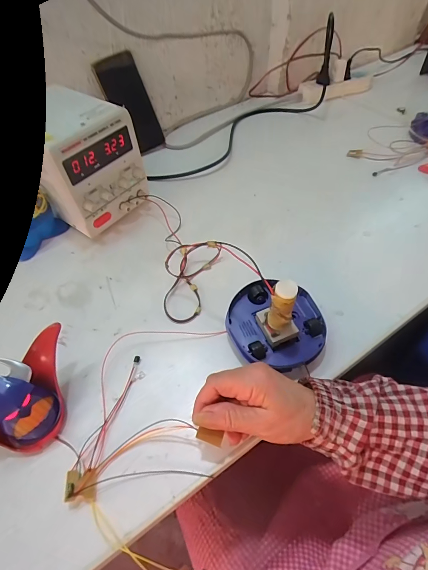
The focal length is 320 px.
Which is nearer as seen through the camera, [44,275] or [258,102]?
[44,275]

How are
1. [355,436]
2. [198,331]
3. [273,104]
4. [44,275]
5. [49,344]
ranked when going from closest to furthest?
1. [355,436]
2. [49,344]
3. [198,331]
4. [44,275]
5. [273,104]

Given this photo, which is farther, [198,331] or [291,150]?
[291,150]

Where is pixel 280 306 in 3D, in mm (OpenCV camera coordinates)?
(64, 21, 315)

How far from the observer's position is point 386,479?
0.957 ft

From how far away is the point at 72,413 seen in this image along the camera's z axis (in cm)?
34.4

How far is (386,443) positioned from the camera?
289mm

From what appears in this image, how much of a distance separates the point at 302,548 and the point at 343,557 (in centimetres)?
5.5

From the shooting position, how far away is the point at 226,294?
424 mm

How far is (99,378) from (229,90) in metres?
0.66

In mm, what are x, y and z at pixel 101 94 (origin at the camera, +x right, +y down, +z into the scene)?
(-197, -335, 570)

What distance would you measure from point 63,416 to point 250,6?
0.74 m

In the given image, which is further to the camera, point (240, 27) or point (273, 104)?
point (273, 104)

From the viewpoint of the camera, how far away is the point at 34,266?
47.4 centimetres

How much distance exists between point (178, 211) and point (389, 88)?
0.59 m

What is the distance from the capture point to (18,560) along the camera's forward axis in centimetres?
27.4

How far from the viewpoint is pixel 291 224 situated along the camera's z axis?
1.621ft

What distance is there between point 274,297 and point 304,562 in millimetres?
331

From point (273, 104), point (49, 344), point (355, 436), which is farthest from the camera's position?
point (273, 104)

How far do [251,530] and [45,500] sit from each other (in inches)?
11.15

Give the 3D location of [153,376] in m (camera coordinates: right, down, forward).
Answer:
(-0.068, 0.103, 0.366)

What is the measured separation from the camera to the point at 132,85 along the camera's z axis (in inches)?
22.20

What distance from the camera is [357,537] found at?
37.8 centimetres
